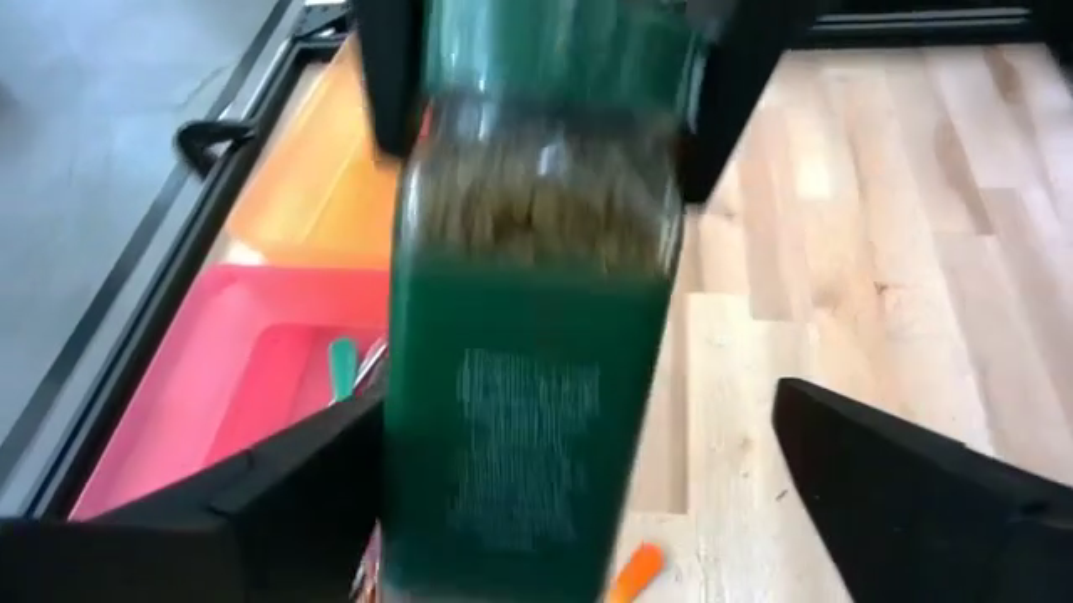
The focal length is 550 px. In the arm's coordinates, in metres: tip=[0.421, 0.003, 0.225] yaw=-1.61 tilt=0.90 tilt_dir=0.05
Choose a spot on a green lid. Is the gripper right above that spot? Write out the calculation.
Green lid: pixel (590, 52)
Where the gripper would land: (591, 401)
Gap right in the picture ~ 0.004 m
Gap up in the picture ~ 0.023 m
Picture right, in the arm's axes = (cos(yaw), sin(yaw)) = (cos(-1.61), sin(-1.61)) = (-0.039, -0.999)
Picture up, in the arm's axes = (-sin(yaw), cos(yaw)) = (0.999, -0.039)
Move = gap right * picture right + gap up * picture up = 0.004 * (-0.039, -0.999) + 0.023 * (0.999, -0.039) = (0.023, -0.005) m
Goal = tip + move = (0.421, 0.003) + (0.023, -0.005) = (0.444, -0.002) m
Distance to move = sqrt(0.023**2 + (-0.005)**2) = 0.024 m
Lined up (within 0.02 m)? 0.024 >= 0.02, so no
